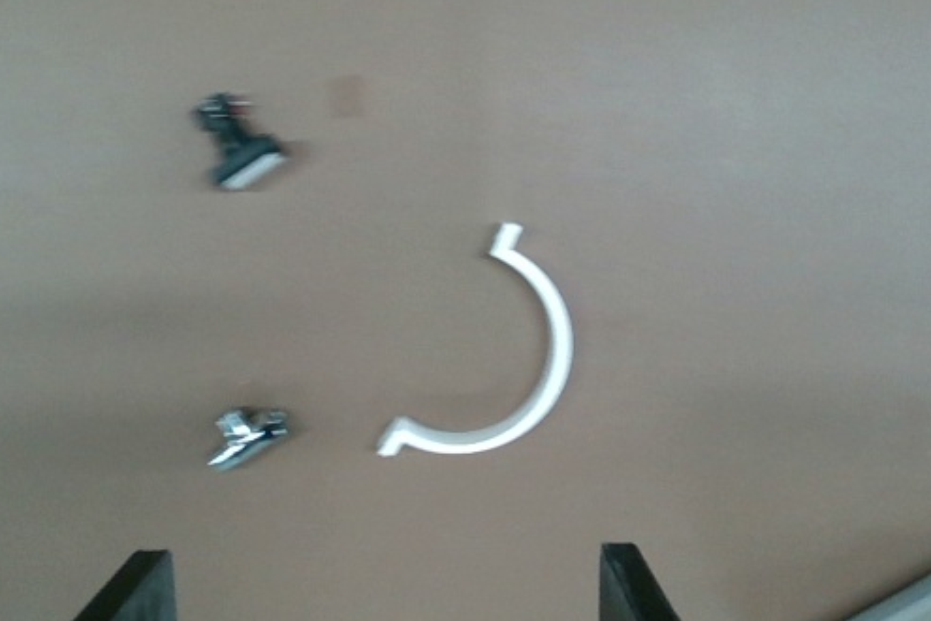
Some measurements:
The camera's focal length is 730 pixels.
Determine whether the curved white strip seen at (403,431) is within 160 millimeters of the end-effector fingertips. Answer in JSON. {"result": false}
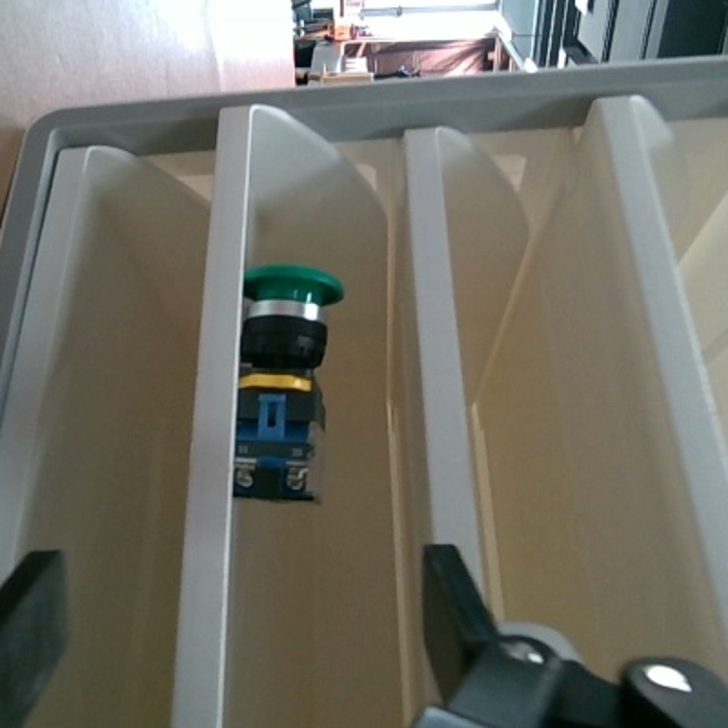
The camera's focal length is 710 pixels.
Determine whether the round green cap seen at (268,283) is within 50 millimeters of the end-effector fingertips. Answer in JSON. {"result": false}
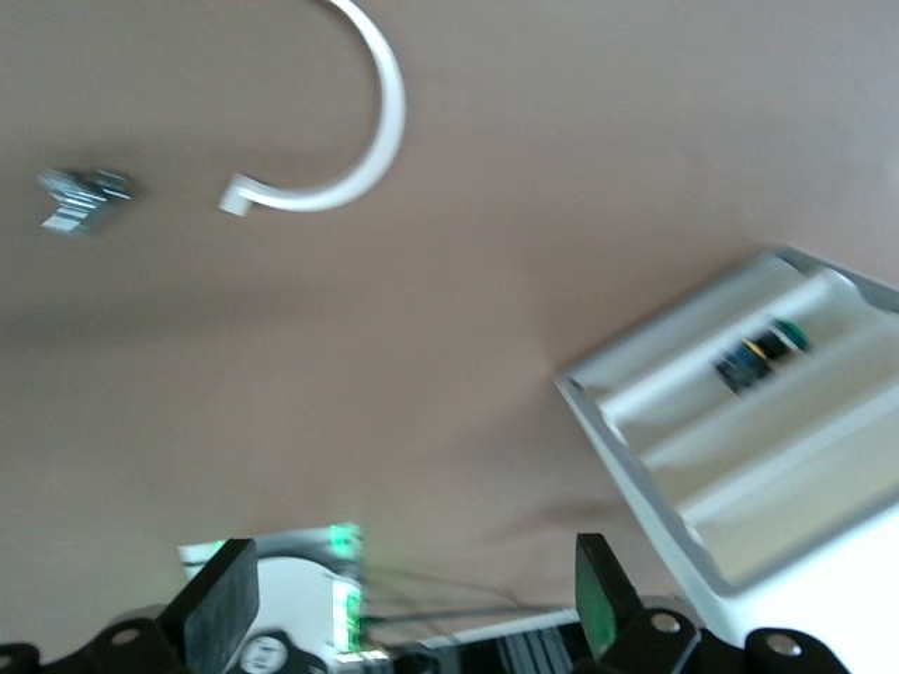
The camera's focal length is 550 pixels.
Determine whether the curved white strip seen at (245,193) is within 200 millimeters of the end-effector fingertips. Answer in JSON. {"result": false}
